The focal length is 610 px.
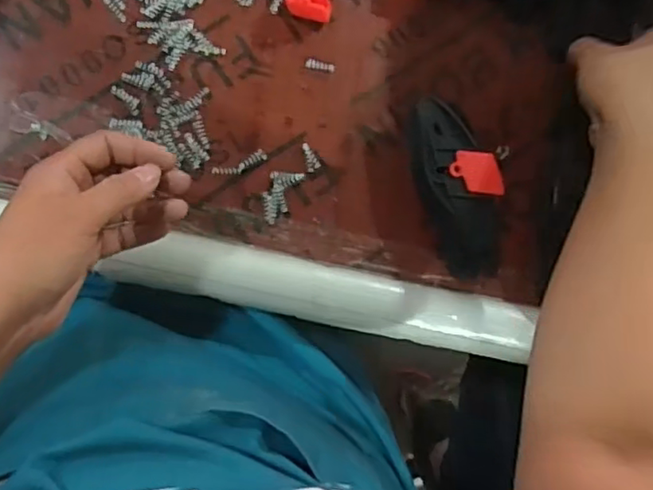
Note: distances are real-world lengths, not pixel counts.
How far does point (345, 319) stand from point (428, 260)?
0.085 m

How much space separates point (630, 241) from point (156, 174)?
0.280 meters

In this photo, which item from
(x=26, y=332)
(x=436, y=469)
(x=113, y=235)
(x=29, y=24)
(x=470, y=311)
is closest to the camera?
(x=26, y=332)

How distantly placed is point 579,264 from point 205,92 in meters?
0.276

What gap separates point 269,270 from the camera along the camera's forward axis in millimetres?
450

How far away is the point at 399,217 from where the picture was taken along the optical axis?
0.505 m

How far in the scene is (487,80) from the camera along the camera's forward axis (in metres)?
0.521

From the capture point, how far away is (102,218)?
30.5cm

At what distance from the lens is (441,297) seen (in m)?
0.496

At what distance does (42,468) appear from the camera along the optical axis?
278 mm

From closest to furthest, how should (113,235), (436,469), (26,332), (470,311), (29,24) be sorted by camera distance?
1. (26,332)
2. (113,235)
3. (29,24)
4. (470,311)
5. (436,469)

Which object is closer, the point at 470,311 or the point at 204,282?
the point at 204,282

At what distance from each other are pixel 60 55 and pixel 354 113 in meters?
0.231

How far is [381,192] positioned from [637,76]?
0.186 m

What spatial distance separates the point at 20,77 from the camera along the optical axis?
41.1cm

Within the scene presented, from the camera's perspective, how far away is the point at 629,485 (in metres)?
0.315

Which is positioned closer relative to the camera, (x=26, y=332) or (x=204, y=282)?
(x=26, y=332)

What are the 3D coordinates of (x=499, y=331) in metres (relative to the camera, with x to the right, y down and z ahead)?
(0.126, 0.063, 0.494)

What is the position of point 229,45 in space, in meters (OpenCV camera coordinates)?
(-0.075, -0.154, 0.455)

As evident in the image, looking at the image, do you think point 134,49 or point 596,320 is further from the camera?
point 134,49

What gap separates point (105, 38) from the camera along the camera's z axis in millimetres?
430

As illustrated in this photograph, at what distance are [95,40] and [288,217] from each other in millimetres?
198

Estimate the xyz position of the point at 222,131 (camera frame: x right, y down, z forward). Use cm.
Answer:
(-8.0, -8.7, 45.4)
